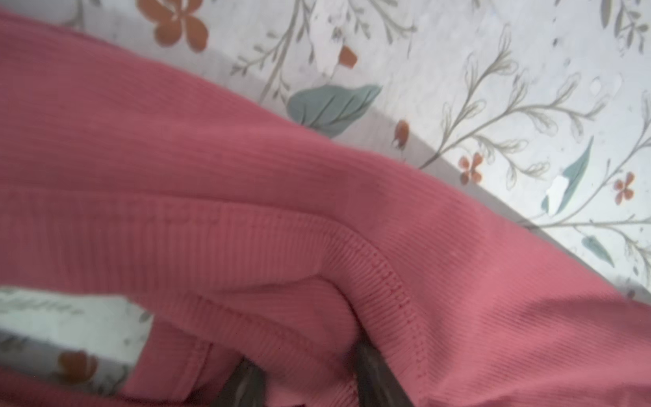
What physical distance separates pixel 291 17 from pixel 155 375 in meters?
0.112

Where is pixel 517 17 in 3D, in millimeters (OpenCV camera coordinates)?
(66, -60, 96)

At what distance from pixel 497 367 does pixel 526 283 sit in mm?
36

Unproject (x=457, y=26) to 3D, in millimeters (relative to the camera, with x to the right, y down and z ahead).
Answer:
(43, -55, 91)

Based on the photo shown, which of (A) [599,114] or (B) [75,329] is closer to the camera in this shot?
(B) [75,329]

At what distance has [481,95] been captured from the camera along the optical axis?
0.098 meters

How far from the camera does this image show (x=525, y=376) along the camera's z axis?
0.389 feet

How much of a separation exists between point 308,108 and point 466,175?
0.064 meters

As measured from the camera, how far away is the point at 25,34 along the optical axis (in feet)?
0.202

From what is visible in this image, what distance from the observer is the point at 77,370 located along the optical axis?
0.256 feet

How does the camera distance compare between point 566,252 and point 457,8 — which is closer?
point 457,8

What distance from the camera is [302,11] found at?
0.077m

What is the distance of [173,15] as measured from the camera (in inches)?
2.71

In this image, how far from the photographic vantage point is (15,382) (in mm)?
72

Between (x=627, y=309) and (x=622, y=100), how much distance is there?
9.2cm

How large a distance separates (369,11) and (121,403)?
0.455 ft

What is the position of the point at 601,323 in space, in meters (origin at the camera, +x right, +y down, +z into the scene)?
(0.130, 0.053, 0.130)

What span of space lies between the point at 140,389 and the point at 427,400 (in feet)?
0.351

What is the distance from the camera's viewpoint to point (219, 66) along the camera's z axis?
7.4 cm

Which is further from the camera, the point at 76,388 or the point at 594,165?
the point at 594,165

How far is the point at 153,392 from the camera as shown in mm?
83
